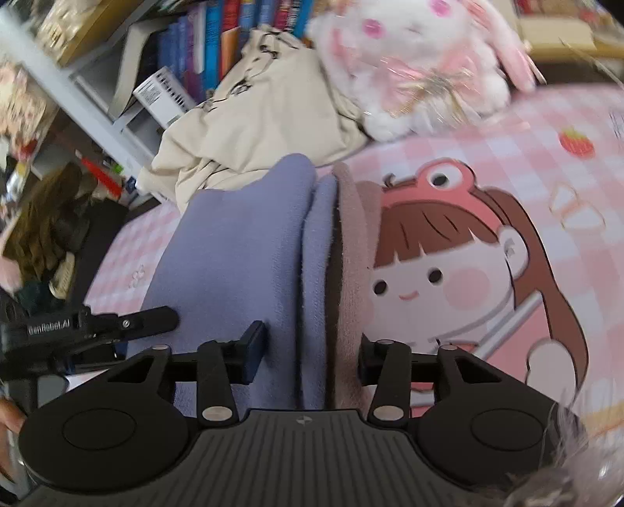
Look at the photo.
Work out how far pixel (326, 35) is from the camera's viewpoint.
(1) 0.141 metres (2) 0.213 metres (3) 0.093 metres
(2)
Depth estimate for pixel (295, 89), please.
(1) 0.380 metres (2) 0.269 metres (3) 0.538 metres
(2)
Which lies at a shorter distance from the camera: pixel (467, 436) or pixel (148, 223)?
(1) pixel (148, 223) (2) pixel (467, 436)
(2)
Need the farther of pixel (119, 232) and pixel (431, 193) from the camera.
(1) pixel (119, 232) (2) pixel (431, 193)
(1)
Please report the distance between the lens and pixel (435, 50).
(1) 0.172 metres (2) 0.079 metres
(1)
